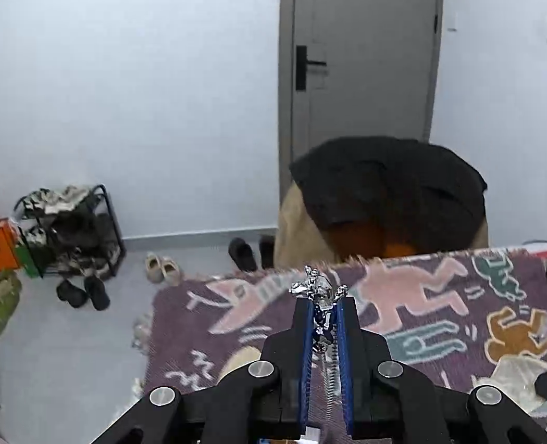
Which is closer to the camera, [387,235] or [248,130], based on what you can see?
[387,235]

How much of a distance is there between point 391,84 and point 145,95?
1.308 metres

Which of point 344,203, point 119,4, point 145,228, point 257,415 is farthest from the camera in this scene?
point 145,228

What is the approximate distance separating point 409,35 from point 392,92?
0.348 meters

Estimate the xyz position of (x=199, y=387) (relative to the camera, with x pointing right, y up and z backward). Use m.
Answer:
(-0.106, -0.221, -0.386)

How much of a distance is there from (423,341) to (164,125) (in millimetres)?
1561

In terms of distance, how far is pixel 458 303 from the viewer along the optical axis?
0.481 metres

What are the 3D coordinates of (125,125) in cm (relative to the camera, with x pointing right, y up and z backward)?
(-80.7, 50.9, -154.1)

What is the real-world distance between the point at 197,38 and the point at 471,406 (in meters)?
1.673

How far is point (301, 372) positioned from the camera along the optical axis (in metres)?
0.081

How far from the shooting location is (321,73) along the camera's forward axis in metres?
1.503

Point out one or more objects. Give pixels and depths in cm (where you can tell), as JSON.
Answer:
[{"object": "grey door", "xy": [362, 69], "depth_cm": 150.2}, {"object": "black jacket", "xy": [387, 185], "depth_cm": 70.4}, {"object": "silver necklace", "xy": [314, 286]}]

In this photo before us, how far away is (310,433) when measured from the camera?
293 mm

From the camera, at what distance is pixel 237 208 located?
1872 mm

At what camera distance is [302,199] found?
0.709 metres

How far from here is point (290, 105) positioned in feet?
5.183

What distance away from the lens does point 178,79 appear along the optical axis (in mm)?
1462

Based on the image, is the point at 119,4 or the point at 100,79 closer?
the point at 119,4
